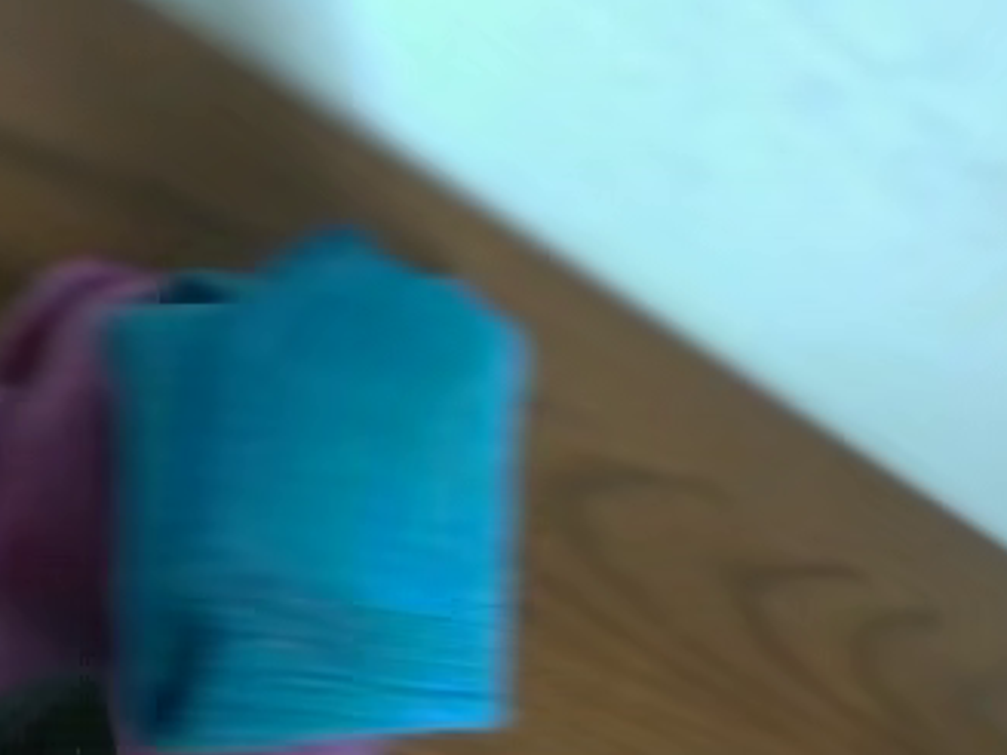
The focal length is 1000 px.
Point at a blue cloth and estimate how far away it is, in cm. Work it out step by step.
Position in the image: (314, 375)
Edges: (313, 241), (325, 738)
Apparent span = √((325 - 313)² + (738 - 241)²) = 497 px
Actual span ≈ 12.9 cm
Depth = focal length × actual span / apparent span = 1000 × 12.9 / 497 = 26.0 cm
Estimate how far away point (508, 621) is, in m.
0.381
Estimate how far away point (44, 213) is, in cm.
30.9
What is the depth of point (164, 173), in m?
0.339
